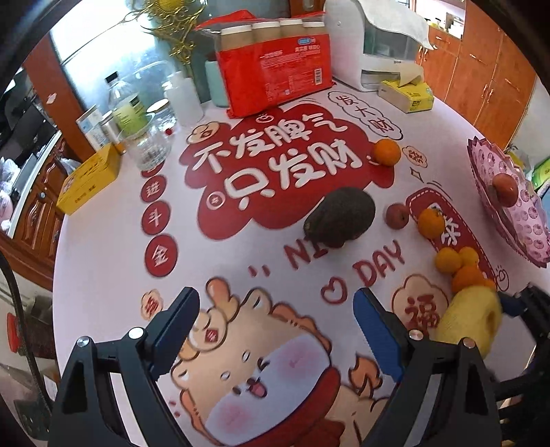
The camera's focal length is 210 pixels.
Give an estimate of the distance between the spot at 144,162 and the cartoon tablecloth @ 103,261. Give it in mm. No need to be exact. Answer: 196
From the viewpoint of this shot, is the cartoon tablecloth @ 103,261 under 170 millimetres away? (Y/N) Answer: N
What's nearer the camera in this picture, the spot at 236,131 or the spot at 236,333? Answer: spot at 236,333
Tell me how far into the scene the spot at 230,138 sits, measured from the camera. Give it in mm. No need to be exact. Answer: 352
